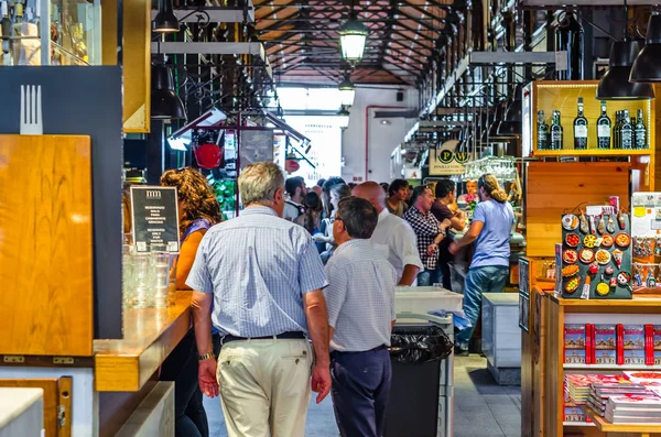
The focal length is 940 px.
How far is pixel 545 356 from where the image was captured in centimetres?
540

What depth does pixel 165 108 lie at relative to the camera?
276 inches

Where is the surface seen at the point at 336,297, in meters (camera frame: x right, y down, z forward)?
(0.03, 0.38, 4.56)

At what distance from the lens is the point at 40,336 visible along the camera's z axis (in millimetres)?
2596

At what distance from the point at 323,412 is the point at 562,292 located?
2479 mm

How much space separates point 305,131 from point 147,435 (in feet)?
99.7

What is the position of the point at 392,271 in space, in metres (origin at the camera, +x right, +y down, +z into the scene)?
(0.32, 0.27, 4.82)

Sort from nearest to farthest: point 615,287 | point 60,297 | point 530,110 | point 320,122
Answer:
point 60,297, point 615,287, point 530,110, point 320,122

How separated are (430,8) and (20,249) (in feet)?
62.8

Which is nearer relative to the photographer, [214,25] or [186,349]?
[186,349]

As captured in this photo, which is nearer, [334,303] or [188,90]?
[334,303]

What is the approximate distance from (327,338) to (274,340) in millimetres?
244

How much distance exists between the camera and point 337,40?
23.8 m

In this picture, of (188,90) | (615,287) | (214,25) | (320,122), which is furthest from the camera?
(320,122)

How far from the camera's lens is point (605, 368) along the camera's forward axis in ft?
17.0

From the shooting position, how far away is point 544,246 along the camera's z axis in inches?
231

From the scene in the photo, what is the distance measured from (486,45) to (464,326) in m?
11.3

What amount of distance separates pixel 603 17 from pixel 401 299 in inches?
204

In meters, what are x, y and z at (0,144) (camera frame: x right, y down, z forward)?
(-0.90, -0.20, 2.59)

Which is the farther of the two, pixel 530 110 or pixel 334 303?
pixel 530 110

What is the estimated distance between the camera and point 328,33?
2375 centimetres

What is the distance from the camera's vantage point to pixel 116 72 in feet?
8.63

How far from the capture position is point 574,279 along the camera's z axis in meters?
5.02
